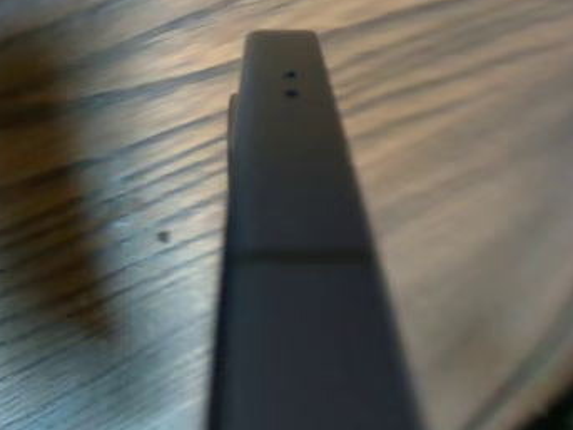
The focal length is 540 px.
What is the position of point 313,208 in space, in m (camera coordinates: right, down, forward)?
(0.003, -0.001, 0.067)

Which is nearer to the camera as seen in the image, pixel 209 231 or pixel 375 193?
pixel 209 231

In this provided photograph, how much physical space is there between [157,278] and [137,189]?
0.026m

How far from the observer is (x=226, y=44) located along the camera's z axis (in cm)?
11.6

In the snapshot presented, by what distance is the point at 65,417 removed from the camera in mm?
138

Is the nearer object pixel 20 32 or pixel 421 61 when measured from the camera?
pixel 20 32

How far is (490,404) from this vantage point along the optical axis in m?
0.345

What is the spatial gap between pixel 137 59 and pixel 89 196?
0.030m

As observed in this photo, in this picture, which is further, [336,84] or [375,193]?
[375,193]

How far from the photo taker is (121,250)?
12.4 centimetres

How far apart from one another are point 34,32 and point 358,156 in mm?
91

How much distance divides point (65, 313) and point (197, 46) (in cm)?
6.7

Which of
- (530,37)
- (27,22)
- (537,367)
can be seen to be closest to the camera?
(27,22)

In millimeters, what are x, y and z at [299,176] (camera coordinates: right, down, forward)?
(2, -5, 72)

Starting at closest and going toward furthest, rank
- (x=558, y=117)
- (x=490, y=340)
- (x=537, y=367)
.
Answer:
(x=558, y=117)
(x=490, y=340)
(x=537, y=367)

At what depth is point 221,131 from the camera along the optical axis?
0.126m

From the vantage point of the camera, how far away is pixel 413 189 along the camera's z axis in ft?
0.595

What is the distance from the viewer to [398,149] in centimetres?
16.7

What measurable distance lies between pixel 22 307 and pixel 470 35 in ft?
0.459

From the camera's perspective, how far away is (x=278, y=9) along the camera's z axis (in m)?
0.120

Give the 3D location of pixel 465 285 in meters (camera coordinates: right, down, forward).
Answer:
(0.079, 0.031, 0.239)

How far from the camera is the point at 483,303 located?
26.2 cm

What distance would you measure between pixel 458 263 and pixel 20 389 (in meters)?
0.170
